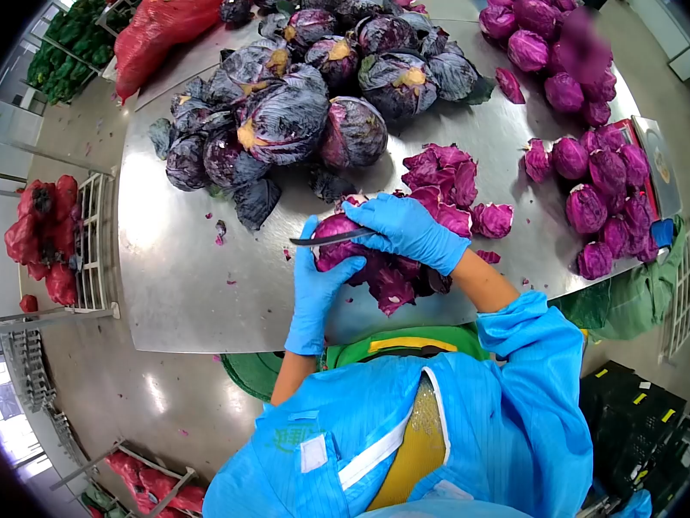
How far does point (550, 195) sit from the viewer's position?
17.32 inches

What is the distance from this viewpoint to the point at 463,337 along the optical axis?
432 millimetres

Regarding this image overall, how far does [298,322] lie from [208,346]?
1.056 ft

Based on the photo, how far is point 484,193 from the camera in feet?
1.508

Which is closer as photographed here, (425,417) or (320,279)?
(425,417)

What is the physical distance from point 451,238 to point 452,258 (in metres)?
0.028

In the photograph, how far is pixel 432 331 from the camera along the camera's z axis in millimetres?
436

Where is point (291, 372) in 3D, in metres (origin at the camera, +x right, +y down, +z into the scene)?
(-0.078, 0.162, 0.352)

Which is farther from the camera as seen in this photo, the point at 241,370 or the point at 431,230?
the point at 241,370

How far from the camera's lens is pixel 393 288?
1.525ft

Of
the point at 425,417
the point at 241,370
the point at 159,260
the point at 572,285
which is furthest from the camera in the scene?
the point at 241,370

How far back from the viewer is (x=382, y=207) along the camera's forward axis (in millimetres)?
330

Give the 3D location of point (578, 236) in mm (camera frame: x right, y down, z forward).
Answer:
(530, -48, 430)

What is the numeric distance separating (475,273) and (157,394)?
6.933 ft

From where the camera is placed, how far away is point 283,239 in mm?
502

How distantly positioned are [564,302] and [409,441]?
3.373 feet

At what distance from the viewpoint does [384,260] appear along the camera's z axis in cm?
44.9

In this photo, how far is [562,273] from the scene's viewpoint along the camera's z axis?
43.7 cm

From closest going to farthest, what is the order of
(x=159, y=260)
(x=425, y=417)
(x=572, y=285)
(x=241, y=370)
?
(x=425, y=417) → (x=572, y=285) → (x=159, y=260) → (x=241, y=370)

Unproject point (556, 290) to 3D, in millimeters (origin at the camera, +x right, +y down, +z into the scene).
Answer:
(458, 72, 438)

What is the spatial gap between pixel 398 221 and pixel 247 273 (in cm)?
33.5

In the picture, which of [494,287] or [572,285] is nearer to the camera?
[494,287]

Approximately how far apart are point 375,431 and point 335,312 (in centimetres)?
46.5
